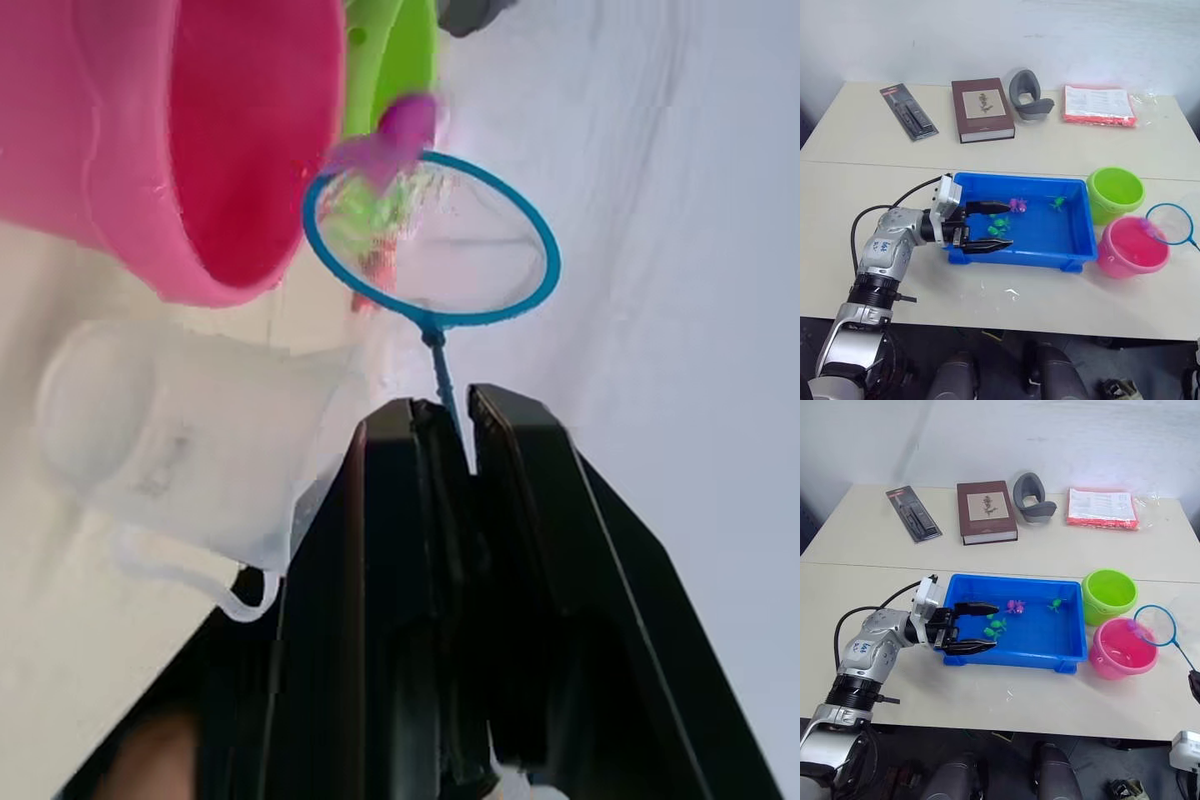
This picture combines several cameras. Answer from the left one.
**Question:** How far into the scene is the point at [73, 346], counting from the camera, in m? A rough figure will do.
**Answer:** 0.24

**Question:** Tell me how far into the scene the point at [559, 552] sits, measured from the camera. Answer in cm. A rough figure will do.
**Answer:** 6

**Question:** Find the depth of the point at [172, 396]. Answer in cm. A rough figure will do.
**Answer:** 25

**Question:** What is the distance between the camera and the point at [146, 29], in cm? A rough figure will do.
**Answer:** 12

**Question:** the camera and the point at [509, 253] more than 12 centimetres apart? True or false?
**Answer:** True

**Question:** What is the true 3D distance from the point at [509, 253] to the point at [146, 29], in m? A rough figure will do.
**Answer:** 0.12

